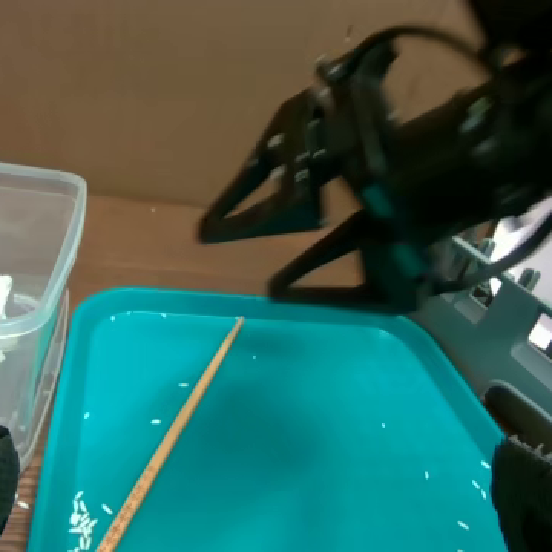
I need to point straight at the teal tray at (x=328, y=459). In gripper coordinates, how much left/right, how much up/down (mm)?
right: 45 mm and down: 169 mm
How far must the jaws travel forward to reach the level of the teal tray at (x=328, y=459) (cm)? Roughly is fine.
16 cm
